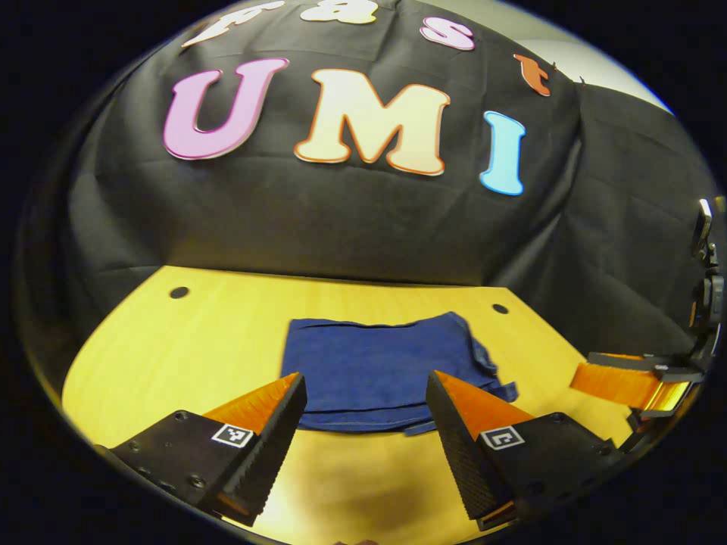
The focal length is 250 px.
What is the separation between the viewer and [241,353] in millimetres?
327

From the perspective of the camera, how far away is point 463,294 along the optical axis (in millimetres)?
635

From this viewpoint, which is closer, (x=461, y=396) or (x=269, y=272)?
(x=461, y=396)

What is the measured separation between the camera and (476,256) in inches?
25.10

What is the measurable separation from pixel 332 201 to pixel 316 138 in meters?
0.167

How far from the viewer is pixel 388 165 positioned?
0.489 m

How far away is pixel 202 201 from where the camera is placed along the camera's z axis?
1.465ft

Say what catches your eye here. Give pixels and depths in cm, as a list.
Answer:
- dark blue jeans (379, 367): 32.9 cm
- wooden table (190, 341): 31.8 cm

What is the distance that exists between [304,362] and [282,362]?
0.034 metres

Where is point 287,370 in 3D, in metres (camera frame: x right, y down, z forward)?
(-0.107, 0.155, 0.301)

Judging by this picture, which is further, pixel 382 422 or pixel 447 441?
pixel 382 422

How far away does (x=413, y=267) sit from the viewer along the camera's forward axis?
2.031 feet

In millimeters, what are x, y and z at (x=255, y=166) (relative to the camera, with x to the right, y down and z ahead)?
(-232, -256, 436)

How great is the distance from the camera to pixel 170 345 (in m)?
0.293

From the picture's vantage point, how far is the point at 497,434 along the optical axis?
5.8cm

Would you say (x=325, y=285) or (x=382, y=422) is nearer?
(x=382, y=422)

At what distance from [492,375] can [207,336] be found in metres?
0.470

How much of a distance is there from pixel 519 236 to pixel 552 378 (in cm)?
48.9
